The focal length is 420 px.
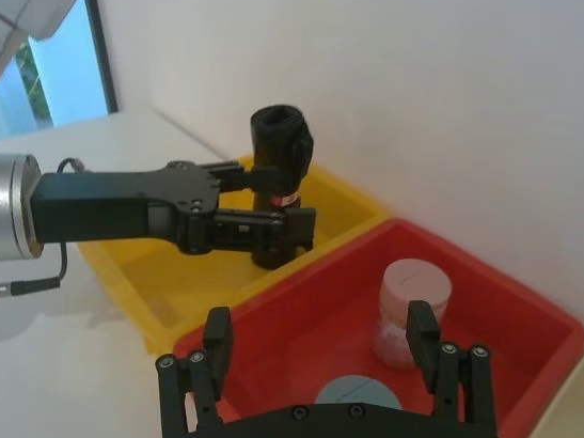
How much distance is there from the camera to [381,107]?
380 mm

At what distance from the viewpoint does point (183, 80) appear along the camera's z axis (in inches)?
24.97

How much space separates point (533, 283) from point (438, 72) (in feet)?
0.607

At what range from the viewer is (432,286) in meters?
0.301

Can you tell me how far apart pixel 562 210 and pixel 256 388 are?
0.853ft

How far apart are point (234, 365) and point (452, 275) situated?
19.6 centimetres

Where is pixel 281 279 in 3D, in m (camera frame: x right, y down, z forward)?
(-0.008, 0.046, 0.319)

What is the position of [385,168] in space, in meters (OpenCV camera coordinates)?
(0.090, -0.049, 0.402)

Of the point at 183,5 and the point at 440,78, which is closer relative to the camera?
the point at 440,78

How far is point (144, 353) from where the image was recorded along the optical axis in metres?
0.340

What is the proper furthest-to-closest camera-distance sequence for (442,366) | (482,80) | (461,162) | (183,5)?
(183,5) → (461,162) → (482,80) → (442,366)

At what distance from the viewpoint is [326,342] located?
0.354 metres

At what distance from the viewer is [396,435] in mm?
102

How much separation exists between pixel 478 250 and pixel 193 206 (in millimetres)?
252

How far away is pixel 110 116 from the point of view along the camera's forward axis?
70.8 cm

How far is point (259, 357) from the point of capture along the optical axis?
329 millimetres

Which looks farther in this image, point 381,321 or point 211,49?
point 211,49

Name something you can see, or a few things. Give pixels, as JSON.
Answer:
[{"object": "garbage bag", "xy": [280, 167]}]
